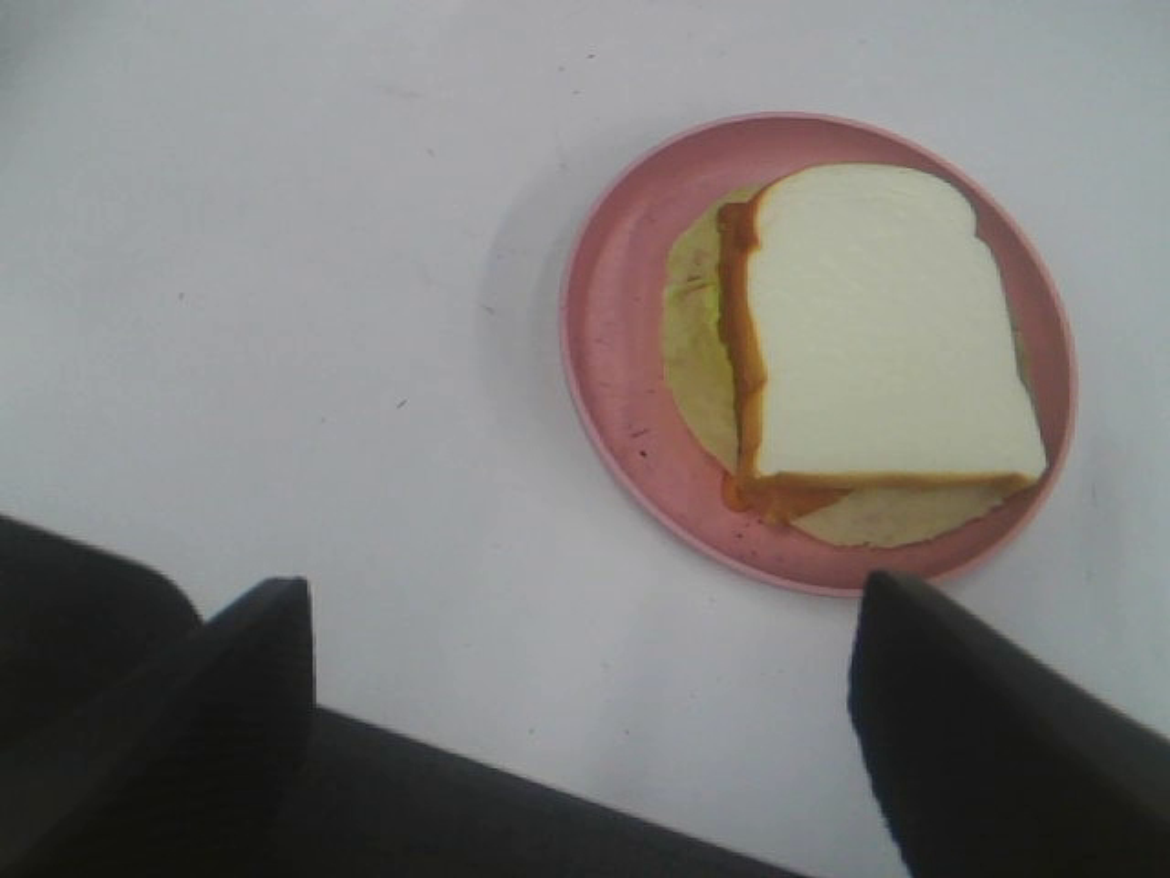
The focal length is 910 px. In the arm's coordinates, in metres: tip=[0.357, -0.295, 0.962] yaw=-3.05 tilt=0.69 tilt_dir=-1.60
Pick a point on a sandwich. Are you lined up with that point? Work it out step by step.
Sandwich: pixel (880, 328)
Going straight down, the gripper lands at: (506, 680)
Error right in the picture: about 0.131 m
Error up in the picture: about 0.123 m
Picture right, in the arm's axes = (cos(yaw), sin(yaw)) = (cos(-3.05), sin(-3.05)) = (-0.996, -0.091)
Picture up, in the arm's axes = (-sin(yaw), cos(yaw)) = (0.091, -0.996)
Move = error right * picture right + error up * picture up = 0.131 * (-0.996, -0.091) + 0.123 * (0.091, -0.996) = (-0.119, -0.134) m
New position = tip + move = (0.357, -0.295) + (-0.119, -0.134) = (0.238, -0.429) m
Length of the move = sqrt((-0.119)^2 + (-0.134)^2) = 0.179 m
Lined up (within 0.02 m)? 0.179 >= 0.02, so no
